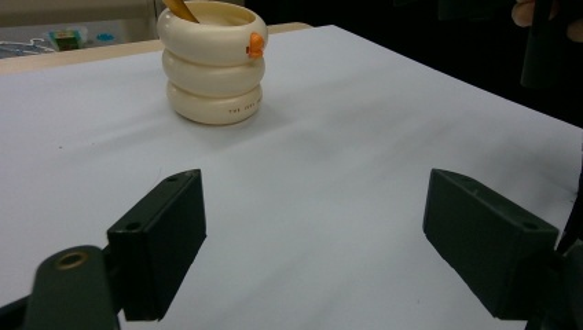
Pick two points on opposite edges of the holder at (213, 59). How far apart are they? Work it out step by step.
True size ≈ 9.7 cm
Edges: (162, 61), (264, 65)
Size in the image = sqrt((264 - 162)^2 + (65 - 61)^2) = 102 px
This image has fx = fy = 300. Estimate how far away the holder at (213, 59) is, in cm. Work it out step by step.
Depth = focal length * true size / size in the image = 300 * 9.7 / 102 = 28.5 cm
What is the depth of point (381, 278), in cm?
20.8
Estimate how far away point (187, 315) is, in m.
0.170
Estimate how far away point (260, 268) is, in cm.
20.0
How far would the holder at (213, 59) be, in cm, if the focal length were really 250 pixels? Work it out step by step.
Depth = focal length * true size / size in the image = 250 * 9.7 / 102 = 23.8 cm
